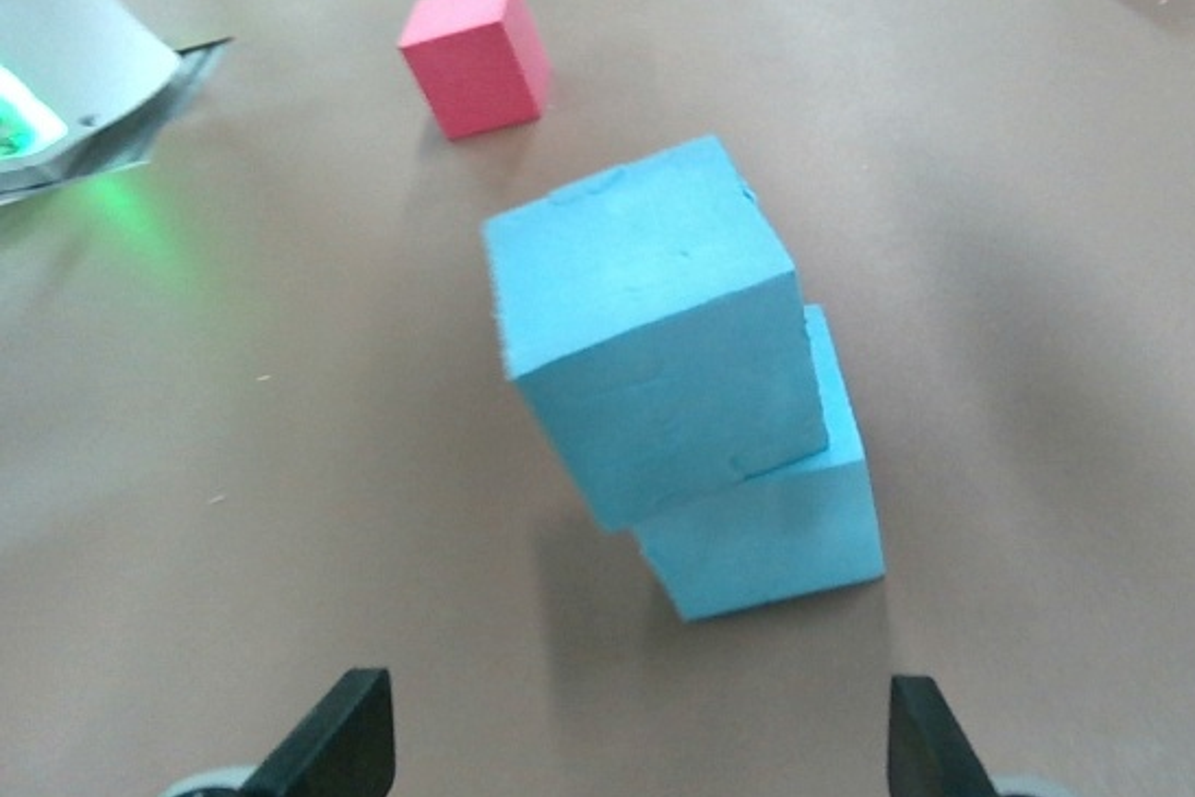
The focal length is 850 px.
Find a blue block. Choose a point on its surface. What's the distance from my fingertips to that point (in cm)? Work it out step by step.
Where the fingertips would meet: pixel (648, 693), depth: about 16.4 cm
Blue block: pixel (647, 295), depth: about 17.6 cm
Ahead = object depth - fingertip depth = 17.6 - 16.4 = 1.2 cm
Right of the fingertips: about -0.1 cm
Down from the fingertips: about -7.8 cm
Distance = sqrt(ahead^2 + right^2 + down^2) = sqrt(1.2^2 + (-0.1)^2 + (-7.8)^2) = 7.9 cm
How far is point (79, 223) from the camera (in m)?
0.547
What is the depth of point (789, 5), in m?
0.504
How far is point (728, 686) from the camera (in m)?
0.241
